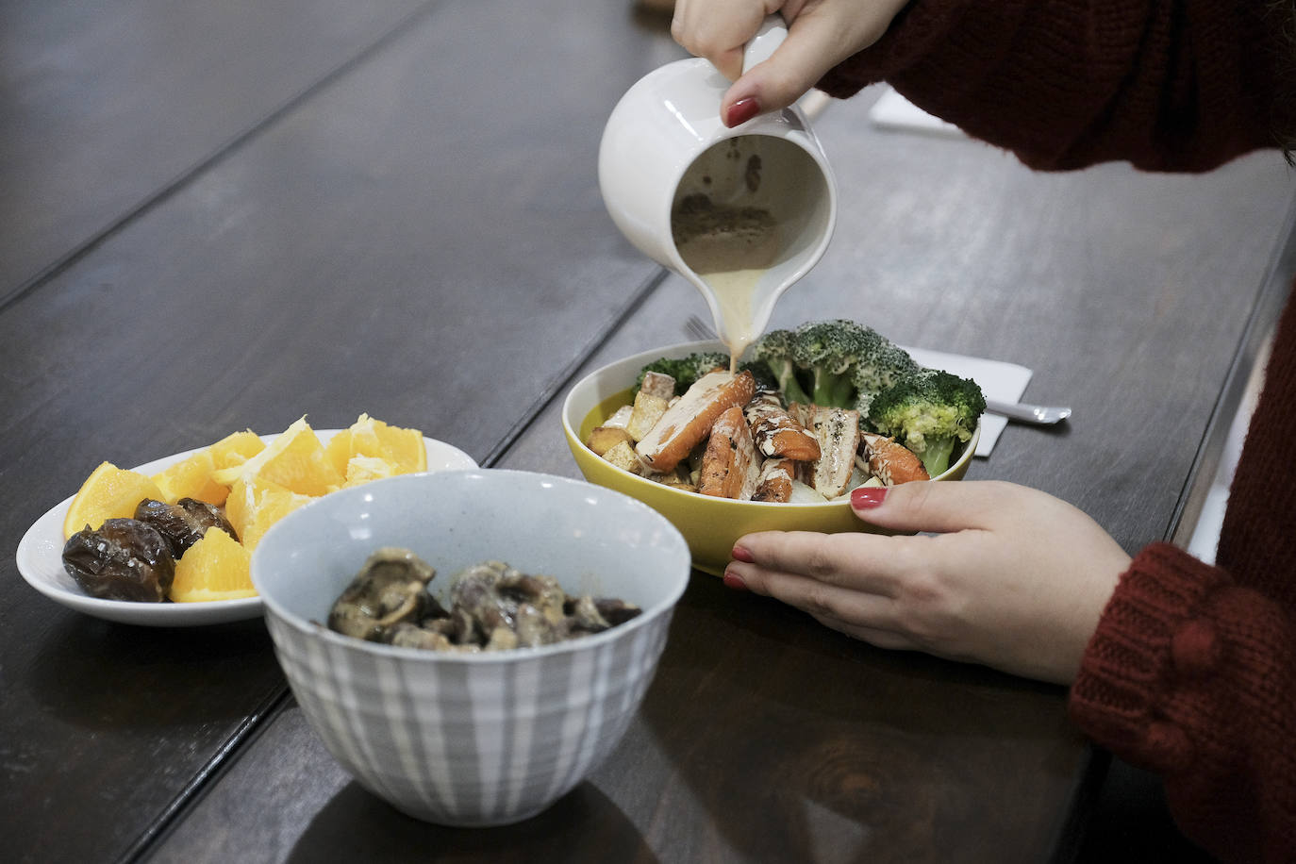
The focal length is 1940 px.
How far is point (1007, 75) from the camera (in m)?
1.04
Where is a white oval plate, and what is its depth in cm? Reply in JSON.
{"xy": [161, 616], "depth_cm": 75.3}
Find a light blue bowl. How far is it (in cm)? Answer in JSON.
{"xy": [485, 696], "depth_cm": 63.2}
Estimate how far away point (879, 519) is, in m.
0.80
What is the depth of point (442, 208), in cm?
120.4
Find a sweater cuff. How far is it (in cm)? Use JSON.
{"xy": [1147, 656], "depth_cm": 74.2}
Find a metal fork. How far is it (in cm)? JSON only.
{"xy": [990, 406], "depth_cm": 99.2}
